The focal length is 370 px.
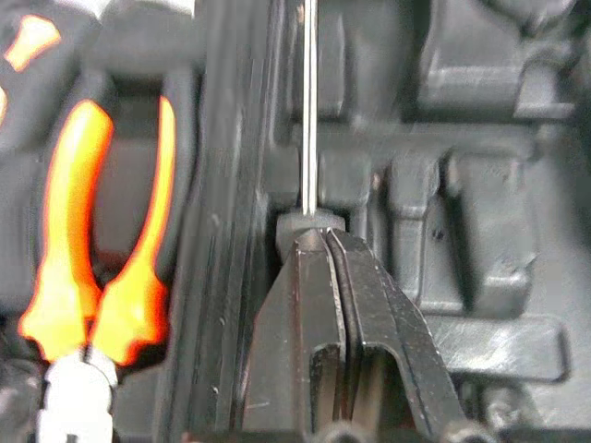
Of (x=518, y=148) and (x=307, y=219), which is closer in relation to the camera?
(x=307, y=219)

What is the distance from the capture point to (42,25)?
139mm

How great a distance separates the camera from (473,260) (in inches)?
4.15

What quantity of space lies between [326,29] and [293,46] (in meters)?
0.014

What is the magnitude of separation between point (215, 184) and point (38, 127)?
71mm

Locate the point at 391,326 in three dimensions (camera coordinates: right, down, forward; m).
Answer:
(0.018, 0.019, 0.068)

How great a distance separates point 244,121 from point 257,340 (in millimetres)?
74

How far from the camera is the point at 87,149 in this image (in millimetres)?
125

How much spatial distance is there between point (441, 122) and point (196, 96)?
0.288 feet

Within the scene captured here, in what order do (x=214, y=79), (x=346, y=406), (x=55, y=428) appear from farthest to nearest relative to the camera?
(x=214, y=79) → (x=55, y=428) → (x=346, y=406)

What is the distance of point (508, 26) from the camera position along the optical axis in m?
0.126

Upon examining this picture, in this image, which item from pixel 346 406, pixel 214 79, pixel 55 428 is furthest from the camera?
pixel 214 79

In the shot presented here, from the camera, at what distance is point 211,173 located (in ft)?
0.374

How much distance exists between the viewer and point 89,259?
0.391ft

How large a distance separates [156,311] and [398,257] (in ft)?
0.240

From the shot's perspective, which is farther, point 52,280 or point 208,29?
point 208,29

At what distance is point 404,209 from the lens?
0.110 m

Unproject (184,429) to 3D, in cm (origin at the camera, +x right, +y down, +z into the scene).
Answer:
(-2.9, 5.4, 9.4)

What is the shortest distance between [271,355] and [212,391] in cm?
4.2

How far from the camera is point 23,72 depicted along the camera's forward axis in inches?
5.11

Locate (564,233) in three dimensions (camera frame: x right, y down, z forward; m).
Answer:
(0.090, 0.004, 0.121)

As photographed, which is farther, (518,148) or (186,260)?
(518,148)

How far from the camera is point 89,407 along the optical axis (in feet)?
0.327
